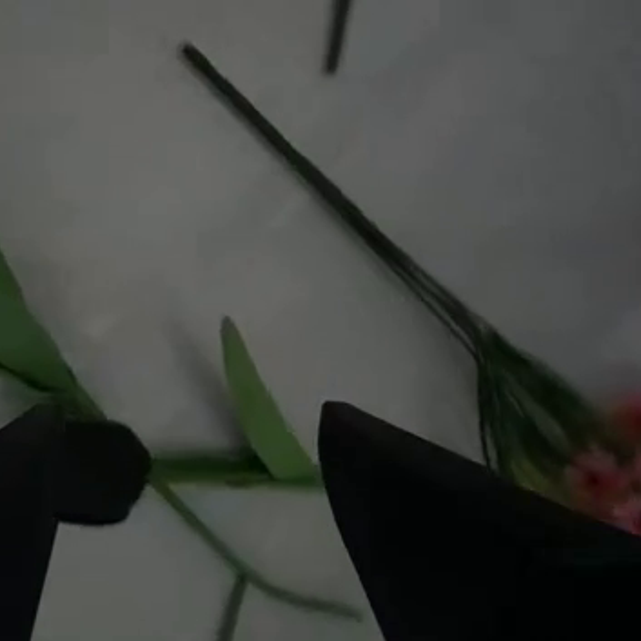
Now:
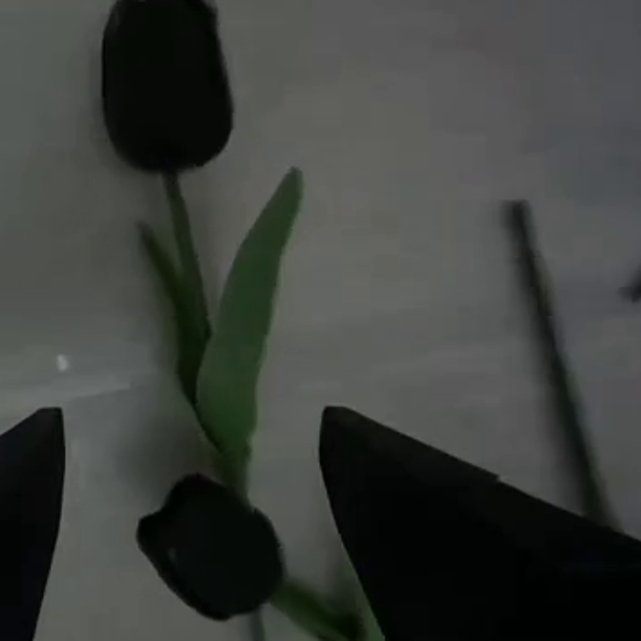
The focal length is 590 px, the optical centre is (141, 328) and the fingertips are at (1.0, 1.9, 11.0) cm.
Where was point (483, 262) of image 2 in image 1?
[186, 107]
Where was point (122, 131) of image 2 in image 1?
out of view
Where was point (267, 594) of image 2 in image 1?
[145, 481]
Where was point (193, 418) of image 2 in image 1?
[18, 381]
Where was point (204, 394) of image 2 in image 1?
[0, 353]
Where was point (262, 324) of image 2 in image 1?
[2, 266]
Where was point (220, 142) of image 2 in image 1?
out of view
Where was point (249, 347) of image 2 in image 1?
[3, 297]
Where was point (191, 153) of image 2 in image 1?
out of view
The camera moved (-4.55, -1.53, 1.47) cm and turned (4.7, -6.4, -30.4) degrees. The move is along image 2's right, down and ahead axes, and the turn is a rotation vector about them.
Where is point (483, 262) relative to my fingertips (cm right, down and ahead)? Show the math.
In image 1: (186, 107)
Lens distortion: small
Without the rotation = (186, 107) rotated by (-4.7, 6.4, 30.4) degrees = (342, 224)
Shift in x = 342 − 483 = -141 px
Pixels from centre = 342 − 141 = 201 px
Depth = (focal length × move right − pixels from centre × move ahead) / shift = (590 × (-4.55) − 201 × 1.47) / (-141) = (-2684.5 − 295.47) / (-141) = -2979.97 / (-141) = 21.1 cm
Right of the camera ≈ 12.4 cm
Down from the camera ≈ -2.4 cm
Offset = (right, down, depth) − fingertips = (12.4, -2.4, 21.1) − (1.0, 1.9, 11.0) = (11.4, -4.3, 10.1) cm
Between the fingers? no
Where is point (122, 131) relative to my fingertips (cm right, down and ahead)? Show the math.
In image 1: out of view, so can't triangulate
Depth ≈ 15.8 cm
Right of the camera = (x − centre x) × depth / focal length = (122 − 141) × 15.8 / 590 = -0.5 cm
Down from the camera = (y − centre y) × depth / focal length = (131 − 328) × 15.8 / 590 = -5.3 cm
Offset = (right, down, depth) − fingertips = (-0.5, -5.3, 15.8) − (1.0, 1.9, 11.0) = (-1.5, -7.2, 4.8) cm
Between the fingers? no
